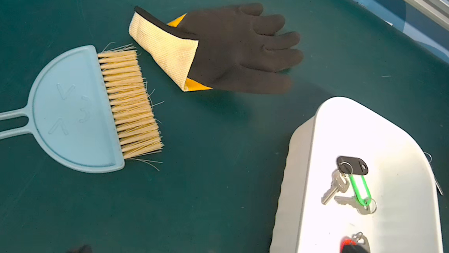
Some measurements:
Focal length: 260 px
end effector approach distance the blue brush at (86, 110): 14.4 cm.
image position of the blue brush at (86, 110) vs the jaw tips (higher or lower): Higher.
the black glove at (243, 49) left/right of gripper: Right.
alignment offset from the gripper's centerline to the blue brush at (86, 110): Left by 11.8 cm, down by 3.1 cm.
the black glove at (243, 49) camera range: 31.1 cm.
